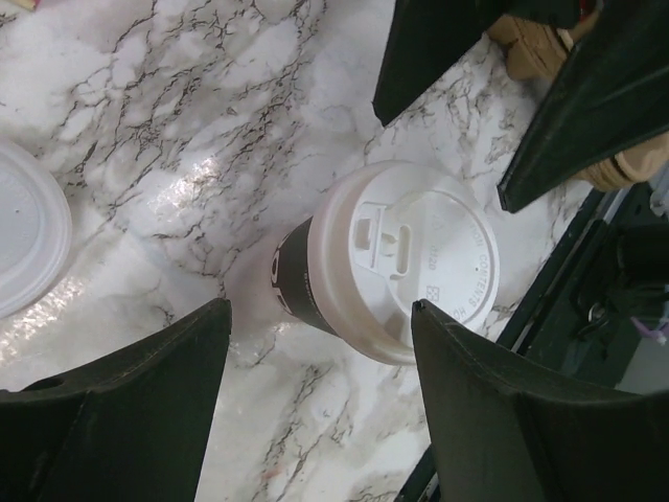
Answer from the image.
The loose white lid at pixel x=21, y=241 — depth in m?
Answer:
0.203 m
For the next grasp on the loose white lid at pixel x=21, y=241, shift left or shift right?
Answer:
left
